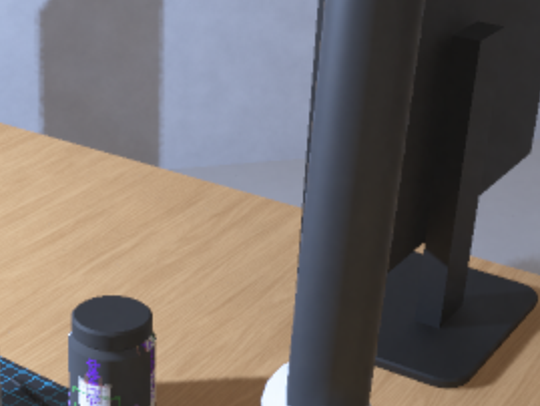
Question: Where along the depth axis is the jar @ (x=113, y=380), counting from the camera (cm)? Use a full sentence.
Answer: In this image, the depth of the jar @ (x=113, y=380) is roughly 82.5 cm.

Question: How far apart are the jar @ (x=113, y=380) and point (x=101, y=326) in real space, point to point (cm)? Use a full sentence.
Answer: The jar @ (x=113, y=380) and point (x=101, y=326) sit about 3.9 cm from each other.

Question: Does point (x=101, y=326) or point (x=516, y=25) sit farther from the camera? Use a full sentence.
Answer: Comparing point (x=516, y=25) and point (x=101, y=326), the more distant object is point (x=516, y=25).

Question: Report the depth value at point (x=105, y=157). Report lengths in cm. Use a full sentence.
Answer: Looking through the camera, point (x=105, y=157) is about 147.6 cm away.

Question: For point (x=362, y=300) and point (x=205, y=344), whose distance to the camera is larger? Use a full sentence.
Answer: In terms of distance to the camera, between point (x=362, y=300) and point (x=205, y=344) the larger belongs to point (x=205, y=344).

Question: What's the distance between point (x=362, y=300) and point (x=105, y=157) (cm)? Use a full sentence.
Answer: Taking depth into account, point (x=362, y=300) and point (x=105, y=157) are 90.4 cm apart.

